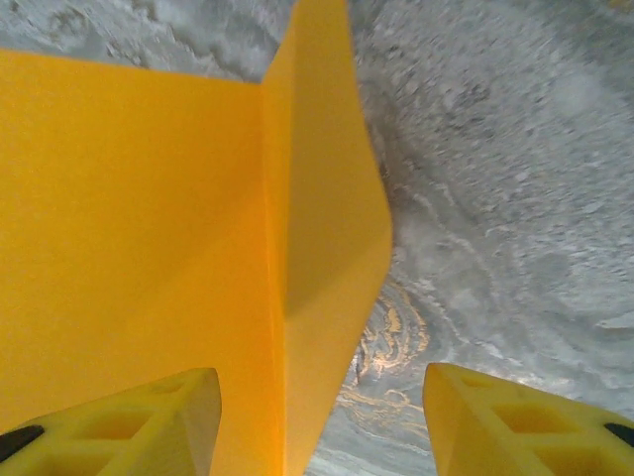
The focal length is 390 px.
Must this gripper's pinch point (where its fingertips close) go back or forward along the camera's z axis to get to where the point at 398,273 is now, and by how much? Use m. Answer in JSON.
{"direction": "forward", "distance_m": 0.051}

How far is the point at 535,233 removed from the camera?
0.126m

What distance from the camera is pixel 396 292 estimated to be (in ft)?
0.479

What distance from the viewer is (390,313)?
0.488ft

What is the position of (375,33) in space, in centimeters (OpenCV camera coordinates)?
(1.9, -6.8, 12.7)

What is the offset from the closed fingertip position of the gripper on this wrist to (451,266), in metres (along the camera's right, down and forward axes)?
(0.046, -0.026, 0.044)

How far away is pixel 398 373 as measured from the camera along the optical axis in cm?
15.4

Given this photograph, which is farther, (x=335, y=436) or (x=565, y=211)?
(x=335, y=436)

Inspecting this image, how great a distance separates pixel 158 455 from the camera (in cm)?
6.2

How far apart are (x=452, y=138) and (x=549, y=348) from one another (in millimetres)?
80

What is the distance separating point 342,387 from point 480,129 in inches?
4.46

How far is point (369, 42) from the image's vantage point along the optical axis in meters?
0.128

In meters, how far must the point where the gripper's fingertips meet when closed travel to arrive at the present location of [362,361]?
0.068

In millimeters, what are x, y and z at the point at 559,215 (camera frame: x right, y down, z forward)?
(77, -7, 122)

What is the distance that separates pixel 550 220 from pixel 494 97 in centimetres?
4.3

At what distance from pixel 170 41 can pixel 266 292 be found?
0.344 feet

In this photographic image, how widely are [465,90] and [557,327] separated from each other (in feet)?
0.280

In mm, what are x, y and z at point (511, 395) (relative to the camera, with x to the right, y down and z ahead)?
(37, 30, 73)

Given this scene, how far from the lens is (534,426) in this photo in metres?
0.072

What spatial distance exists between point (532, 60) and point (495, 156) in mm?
29

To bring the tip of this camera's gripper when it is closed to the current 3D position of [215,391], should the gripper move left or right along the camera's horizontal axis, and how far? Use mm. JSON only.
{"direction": "left", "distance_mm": 25}

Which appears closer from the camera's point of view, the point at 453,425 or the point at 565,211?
the point at 453,425

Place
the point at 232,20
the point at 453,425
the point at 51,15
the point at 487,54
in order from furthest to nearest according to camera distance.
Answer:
the point at 51,15 → the point at 232,20 → the point at 487,54 → the point at 453,425

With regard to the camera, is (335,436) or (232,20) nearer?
(232,20)

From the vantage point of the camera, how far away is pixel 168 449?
65 mm

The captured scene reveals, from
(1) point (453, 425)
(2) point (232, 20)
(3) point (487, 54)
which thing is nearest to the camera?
(1) point (453, 425)

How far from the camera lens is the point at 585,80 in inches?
4.41
